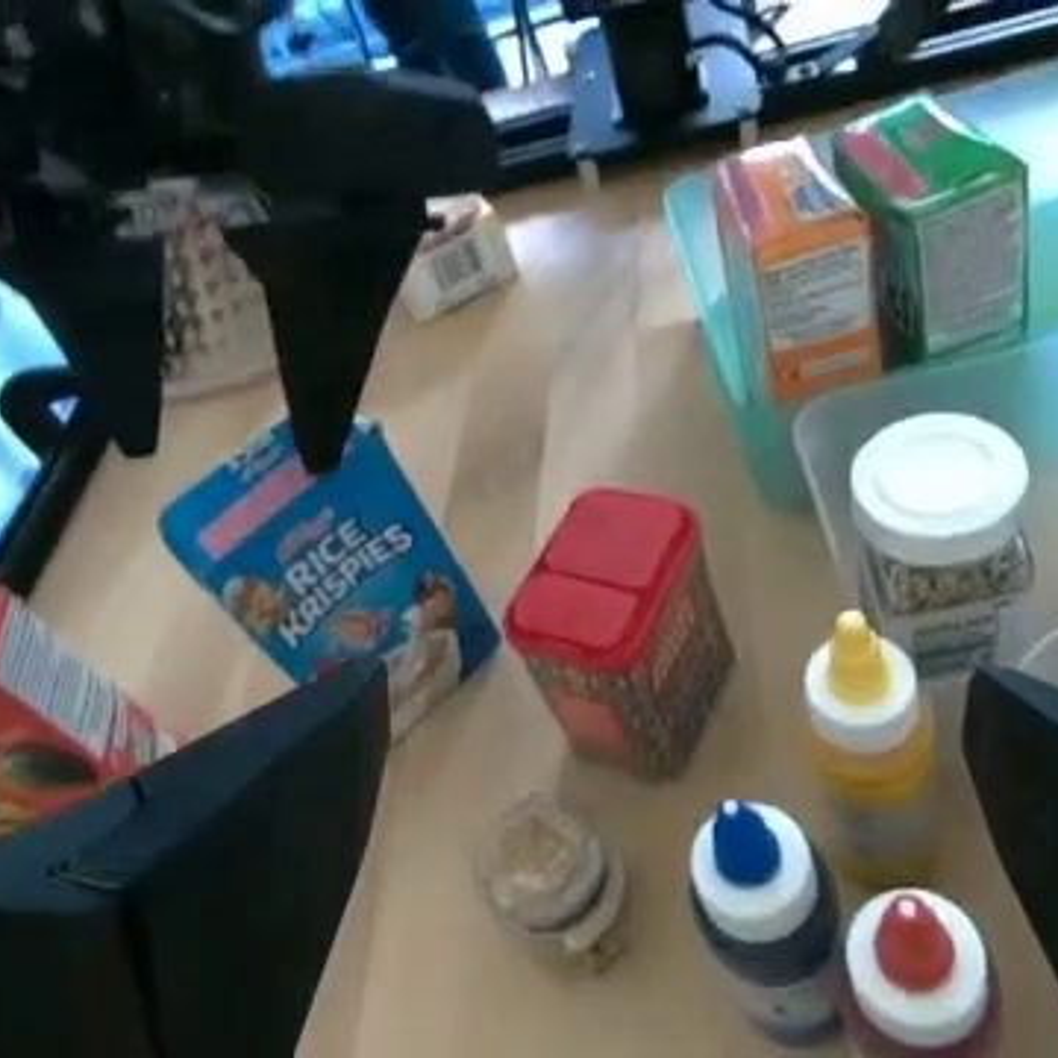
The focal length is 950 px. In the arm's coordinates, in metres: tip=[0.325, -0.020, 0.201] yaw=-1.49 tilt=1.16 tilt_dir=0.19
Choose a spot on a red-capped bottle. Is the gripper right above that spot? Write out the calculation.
Red-capped bottle: at (915, 974)
Going straight down, the gripper lands: below the picture
Offset right in the picture ≈ 0.028 m
Offset up in the picture ≈ 0.008 m
Picture right, in the arm's axes = (cos(yaw), sin(yaw)) = (cos(-1.49), sin(-1.49)) = (0.081, -0.997)
Picture up, in the arm's axes = (-sin(yaw), cos(yaw)) = (0.997, 0.081)
Move = offset right × picture right + offset up × picture up = 0.028 × (0.081, -0.997) + 0.008 × (0.997, 0.081) = (0.010, -0.027) m
Goal = tip + move = (0.325, -0.020) + (0.010, -0.027) = (0.335, -0.047) m
Length of the move = √(0.010² + (-0.027)²) = 0.029 m
Lined up (within 0.02 m)? 0.029 ≥ 0.02, so no
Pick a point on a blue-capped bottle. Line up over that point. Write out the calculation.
Blue-capped bottle: at (756, 900)
Going straight down, the gripper lands: below the picture
Offset right in the picture ≈ -0.002 m
Offset up in the picture ≈ 0.028 m
Picture right, in the arm's axes = (cos(yaw), sin(yaw)) = (cos(-1.49), sin(-1.49)) = (0.081, -0.997)
Picture up, in the arm's axes = (-sin(yaw), cos(yaw)) = (0.997, 0.081)
Move = offset right × picture right + offset up × picture up = -0.002 × (0.081, -0.997) + 0.028 × (0.997, 0.081) = (0.028, 0.004) m
Goal = tip + move = (0.325, -0.020) + (0.028, 0.004) = (0.353, -0.016) m
Length of the move = √(0.028² + 0.004²) = 0.028 m
Lined up already (within 0.02 m)? 0.028 ≥ 0.02, so no
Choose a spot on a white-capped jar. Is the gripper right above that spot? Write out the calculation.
White-capped jar: at (941, 530)
Going straight down, the gripper lands: below the picture
Offset right in the picture ≈ 0.059 m
Offset up in the picture ≈ 0.111 m
Picture right, in the arm's axes = (cos(yaw), sin(yaw)) = (cos(-1.49), sin(-1.49)) = (0.081, -0.997)
Picture up, in the arm's axes = (-sin(yaw), cos(yaw)) = (0.997, 0.081)
Move = offset right × picture right + offset up × picture up = 0.059 × (0.081, -0.997) + 0.111 × (0.997, 0.081) = (0.115, -0.050) m
Goal = tip + move = (0.325, -0.020) + (0.115, -0.050) = (0.440, -0.070) m
Length of the move = √(0.115² + (-0.050)²) = 0.125 m
Lined up (within 0.02 m)? 0.125 ≥ 0.02, so no
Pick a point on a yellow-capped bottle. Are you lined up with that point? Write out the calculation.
Yellow-capped bottle: at (865, 715)
Going straight down, the gripper lands: below the picture
Offset right in the picture ≈ 0.030 m
Offset up in the picture ≈ 0.070 m
Picture right, in the arm's axes = (cos(yaw), sin(yaw)) = (cos(-1.49), sin(-1.49)) = (0.081, -0.997)
Picture up, in the arm's axes = (-sin(yaw), cos(yaw)) = (0.997, 0.081)
Move = offset right × picture right + offset up × picture up = 0.030 × (0.081, -0.997) + 0.070 × (0.997, 0.081) = (0.072, -0.024) m
Goal = tip + move = (0.325, -0.020) + (0.072, -0.024) = (0.397, -0.044) m
Length of the move = √(0.072² + (-0.024)²) = 0.076 m
Lined up (within 0.02 m)? 0.076 ≥ 0.02, so no
